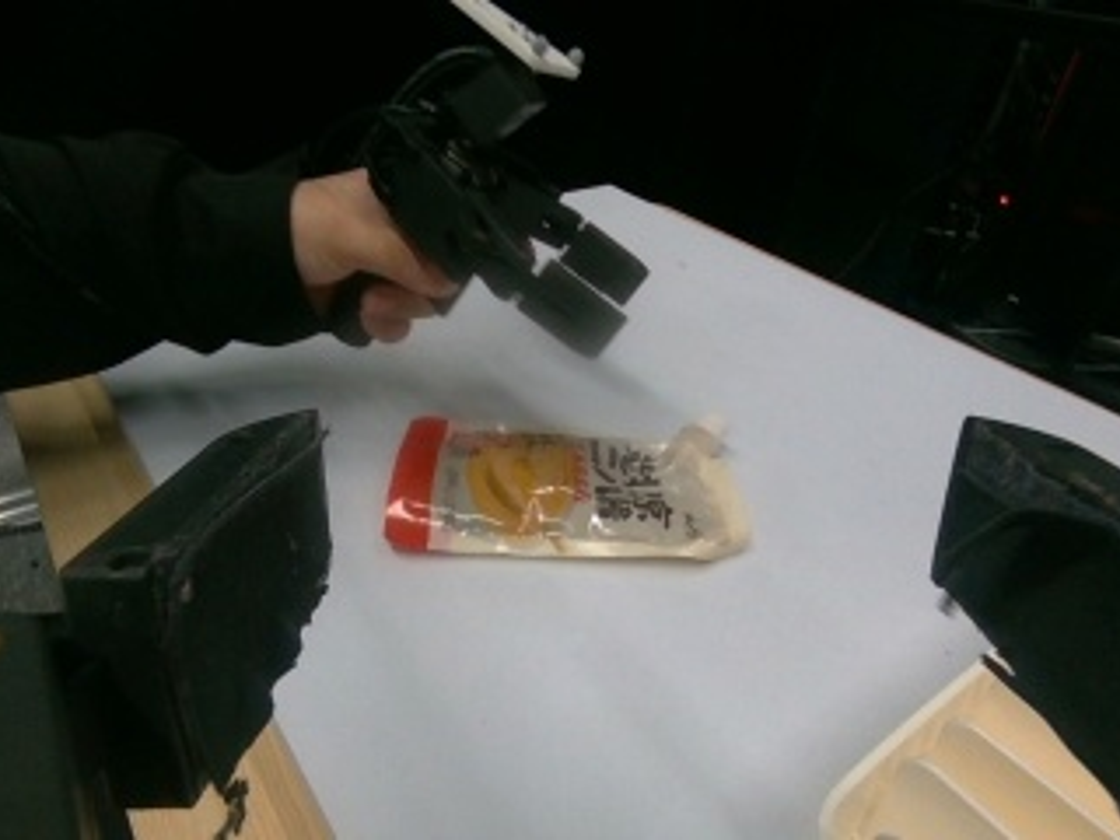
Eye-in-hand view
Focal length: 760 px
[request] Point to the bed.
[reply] No bed in view.
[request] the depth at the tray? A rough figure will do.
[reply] Around 22 cm.
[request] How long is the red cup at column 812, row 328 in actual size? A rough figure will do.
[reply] Red cup not visible.
